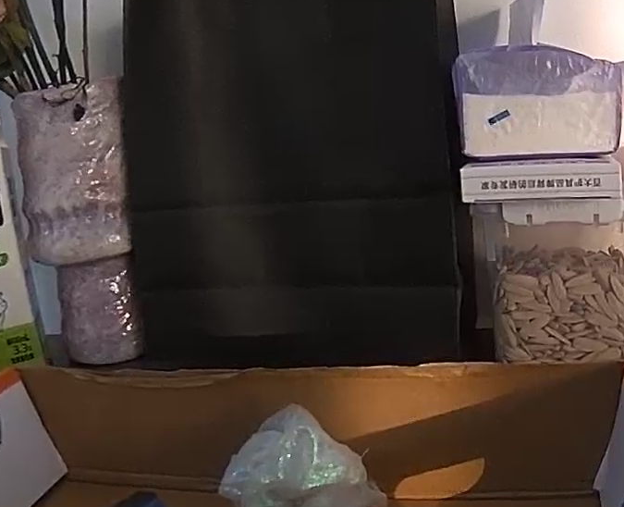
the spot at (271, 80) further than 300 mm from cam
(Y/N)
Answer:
Y
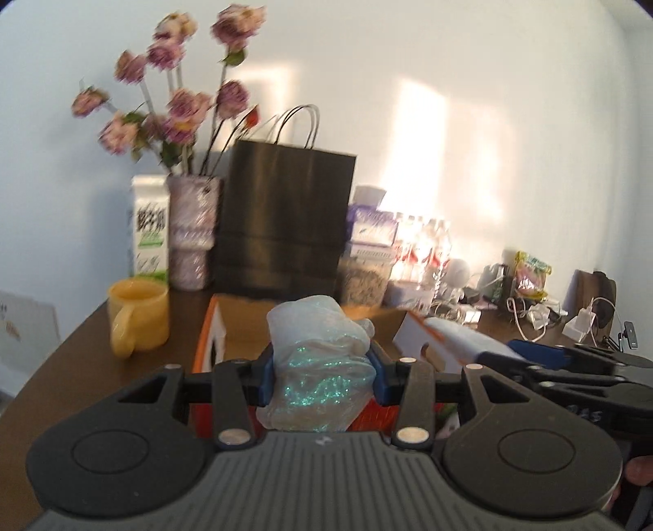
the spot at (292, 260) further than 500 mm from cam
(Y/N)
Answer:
Y
